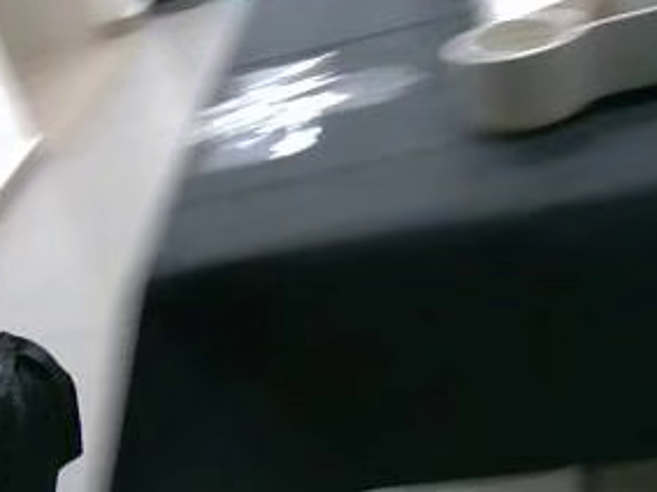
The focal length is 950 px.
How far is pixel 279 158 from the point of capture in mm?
471

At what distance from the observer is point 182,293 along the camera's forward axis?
0.379 metres

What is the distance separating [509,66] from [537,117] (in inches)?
1.08

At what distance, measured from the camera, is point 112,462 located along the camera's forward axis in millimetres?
385

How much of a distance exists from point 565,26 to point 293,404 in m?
0.208

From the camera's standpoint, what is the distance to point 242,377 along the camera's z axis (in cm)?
37.7

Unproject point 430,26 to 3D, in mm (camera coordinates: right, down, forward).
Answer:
(66, -138, 603)

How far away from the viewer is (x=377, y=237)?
377 mm

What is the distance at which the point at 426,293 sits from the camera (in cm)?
36.5

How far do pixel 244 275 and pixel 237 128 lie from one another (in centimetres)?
16.3

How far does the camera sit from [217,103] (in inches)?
22.40

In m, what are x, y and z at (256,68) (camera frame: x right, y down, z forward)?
(-0.044, -0.112, 0.606)

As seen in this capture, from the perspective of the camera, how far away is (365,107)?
1.659 ft

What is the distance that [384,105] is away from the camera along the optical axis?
502 millimetres

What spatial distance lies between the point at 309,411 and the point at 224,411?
34 millimetres

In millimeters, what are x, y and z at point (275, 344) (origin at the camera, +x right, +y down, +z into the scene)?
(-20, 39, 374)

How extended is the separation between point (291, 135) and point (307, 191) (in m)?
0.071

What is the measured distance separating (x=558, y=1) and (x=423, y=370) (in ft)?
0.641
